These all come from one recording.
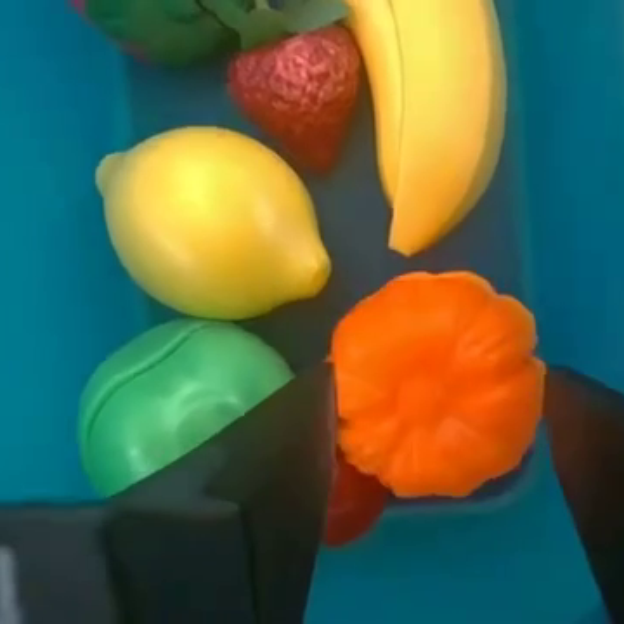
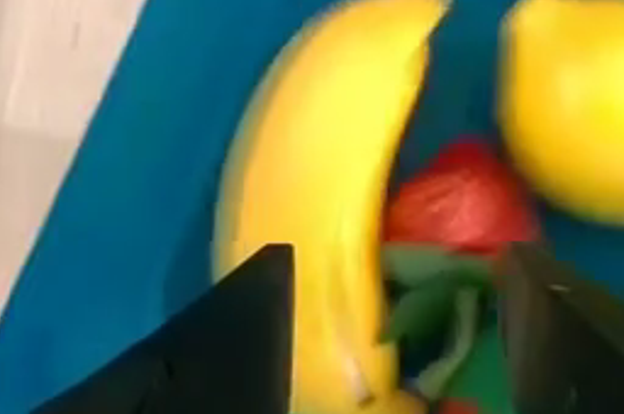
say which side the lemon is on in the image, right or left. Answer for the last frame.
right
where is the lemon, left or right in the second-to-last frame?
left
